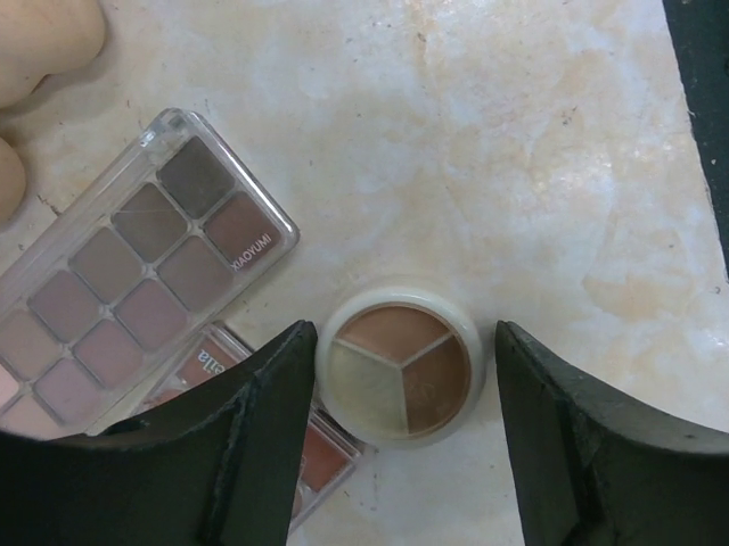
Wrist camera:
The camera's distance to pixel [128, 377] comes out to 17 cm.
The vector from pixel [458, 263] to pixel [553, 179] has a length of 4 cm.
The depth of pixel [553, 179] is 14 cm.
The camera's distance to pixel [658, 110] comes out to 13 cm.
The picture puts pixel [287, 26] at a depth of 14 cm.
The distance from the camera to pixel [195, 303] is 16 cm.
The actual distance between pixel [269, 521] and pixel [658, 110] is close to 14 cm.
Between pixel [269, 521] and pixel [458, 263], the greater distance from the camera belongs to pixel [458, 263].
